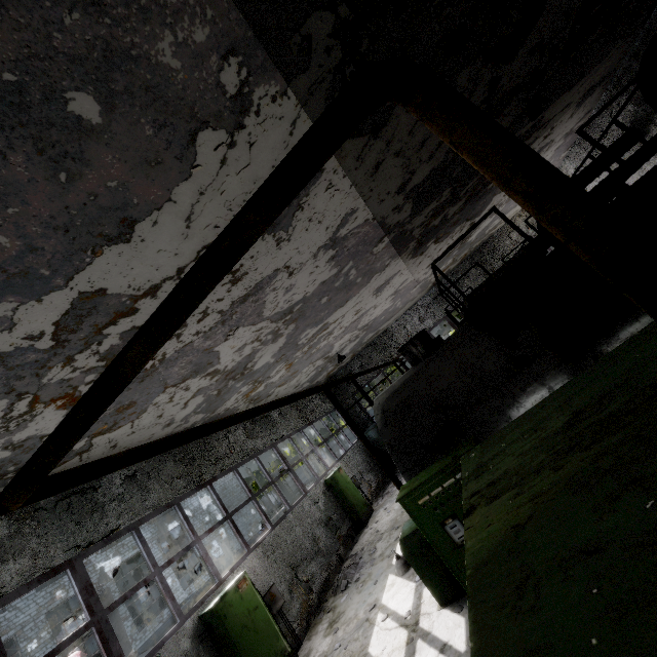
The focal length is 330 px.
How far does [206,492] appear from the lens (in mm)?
38219

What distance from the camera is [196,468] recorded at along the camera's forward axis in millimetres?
10359

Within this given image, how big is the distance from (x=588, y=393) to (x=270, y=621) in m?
10.0

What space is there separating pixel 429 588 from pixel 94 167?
8354 mm

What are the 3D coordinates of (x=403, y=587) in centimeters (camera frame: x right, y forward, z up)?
(178, 775, -612)

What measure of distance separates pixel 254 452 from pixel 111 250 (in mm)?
10636

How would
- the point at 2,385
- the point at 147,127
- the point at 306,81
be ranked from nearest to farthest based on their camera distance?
the point at 147,127 < the point at 306,81 < the point at 2,385

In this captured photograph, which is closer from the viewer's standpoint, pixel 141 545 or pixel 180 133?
pixel 180 133

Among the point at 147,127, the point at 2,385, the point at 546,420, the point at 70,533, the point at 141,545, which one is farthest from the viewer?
the point at 141,545

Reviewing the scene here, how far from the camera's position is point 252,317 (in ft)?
25.1

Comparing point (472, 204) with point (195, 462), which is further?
point (472, 204)

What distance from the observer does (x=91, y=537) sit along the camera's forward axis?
7160mm

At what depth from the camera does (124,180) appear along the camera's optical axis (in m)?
3.36

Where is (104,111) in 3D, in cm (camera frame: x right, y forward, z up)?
(-191, 280, 185)

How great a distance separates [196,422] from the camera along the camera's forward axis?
11156 mm

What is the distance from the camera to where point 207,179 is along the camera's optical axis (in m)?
3.98

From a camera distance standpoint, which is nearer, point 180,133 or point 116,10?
point 116,10

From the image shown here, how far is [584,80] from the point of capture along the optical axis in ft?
31.2

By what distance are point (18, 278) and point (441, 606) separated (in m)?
8.38

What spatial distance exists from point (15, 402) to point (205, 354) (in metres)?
3.32

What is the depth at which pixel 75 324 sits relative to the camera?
4.43 m

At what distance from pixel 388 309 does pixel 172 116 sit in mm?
14704

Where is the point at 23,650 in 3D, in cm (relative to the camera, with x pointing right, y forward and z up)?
(-1919, 2064, -2022)
